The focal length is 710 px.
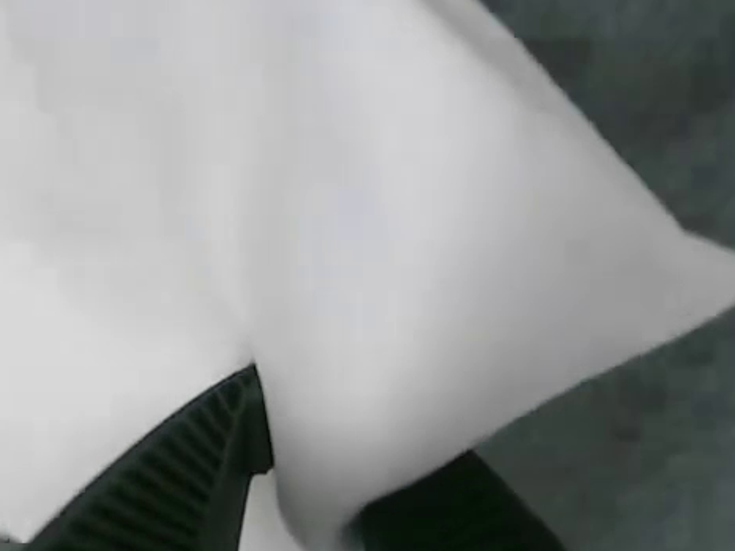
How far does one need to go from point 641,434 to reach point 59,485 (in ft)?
0.475

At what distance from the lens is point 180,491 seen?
0.321ft

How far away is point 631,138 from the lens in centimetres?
16.1

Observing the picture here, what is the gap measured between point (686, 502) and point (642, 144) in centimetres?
10.3

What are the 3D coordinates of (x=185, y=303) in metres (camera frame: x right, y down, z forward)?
(-0.039, 0.006, 0.153)

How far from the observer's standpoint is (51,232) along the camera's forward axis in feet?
0.491

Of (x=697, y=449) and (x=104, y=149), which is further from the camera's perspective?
(x=697, y=449)

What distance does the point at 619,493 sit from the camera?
0.194 meters

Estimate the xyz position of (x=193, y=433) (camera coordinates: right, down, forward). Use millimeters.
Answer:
(-27, 24, 110)

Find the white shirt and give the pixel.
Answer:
(308,202)

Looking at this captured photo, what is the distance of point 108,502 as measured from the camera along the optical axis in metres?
0.093

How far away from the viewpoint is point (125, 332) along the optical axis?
0.507 ft

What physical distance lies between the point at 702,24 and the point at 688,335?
0.075 meters

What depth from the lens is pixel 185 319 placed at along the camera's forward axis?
0.504ft

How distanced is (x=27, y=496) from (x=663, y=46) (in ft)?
0.570

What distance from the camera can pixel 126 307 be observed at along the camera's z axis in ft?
0.504

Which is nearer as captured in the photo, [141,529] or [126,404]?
[141,529]

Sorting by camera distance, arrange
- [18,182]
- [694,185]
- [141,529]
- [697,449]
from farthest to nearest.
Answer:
[697,449] > [694,185] > [18,182] > [141,529]
